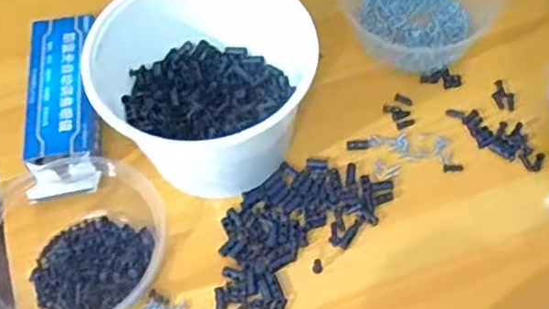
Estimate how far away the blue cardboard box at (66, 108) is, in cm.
56.6
